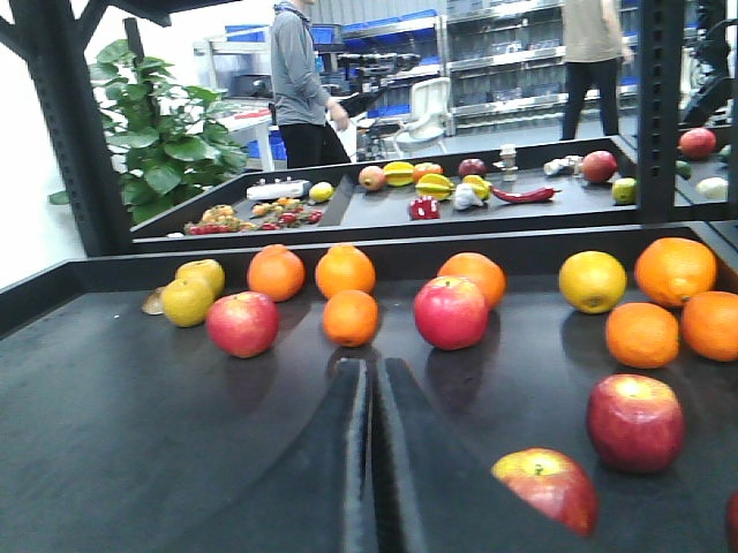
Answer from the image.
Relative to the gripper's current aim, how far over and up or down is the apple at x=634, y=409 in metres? Right by 0.219 m and down by 0.209 m
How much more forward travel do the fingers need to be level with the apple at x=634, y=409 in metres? About 0.285 m
